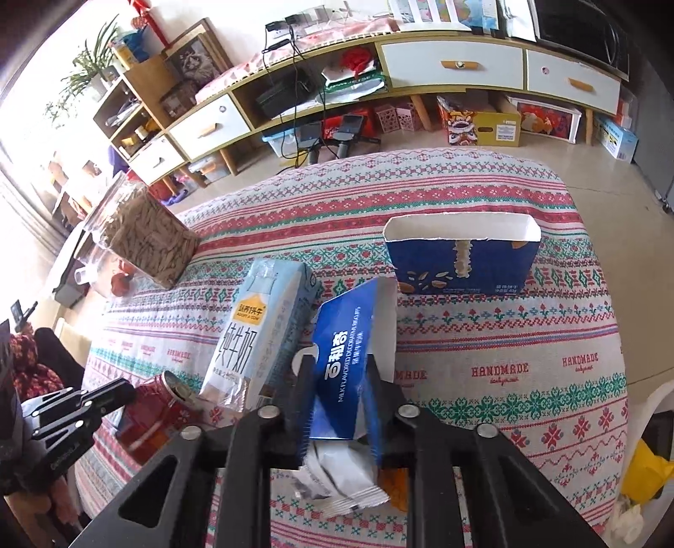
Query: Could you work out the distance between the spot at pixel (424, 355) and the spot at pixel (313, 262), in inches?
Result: about 4.8 in
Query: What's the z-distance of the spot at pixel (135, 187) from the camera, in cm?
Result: about 20.6 cm
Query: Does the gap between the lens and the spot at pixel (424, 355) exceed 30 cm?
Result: no
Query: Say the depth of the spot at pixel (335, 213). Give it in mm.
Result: about 246 mm
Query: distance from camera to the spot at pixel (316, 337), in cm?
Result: about 14.9 cm
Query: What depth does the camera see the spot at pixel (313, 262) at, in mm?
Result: about 225 mm
